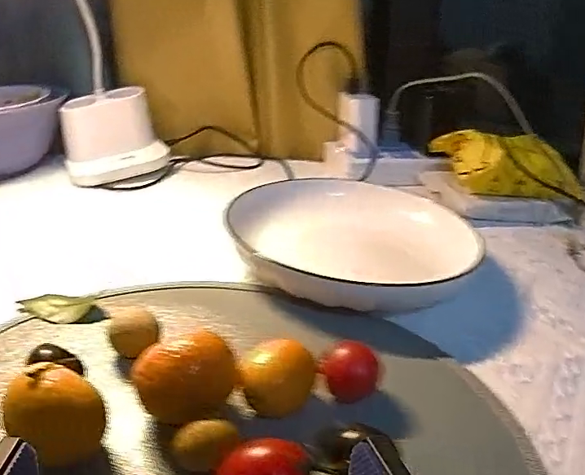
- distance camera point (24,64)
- 52.4cm.
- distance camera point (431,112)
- 49.4cm.
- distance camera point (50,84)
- 51.2cm.
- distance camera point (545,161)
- 43.4cm.
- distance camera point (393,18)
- 53.9cm.
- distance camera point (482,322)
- 29.7cm.
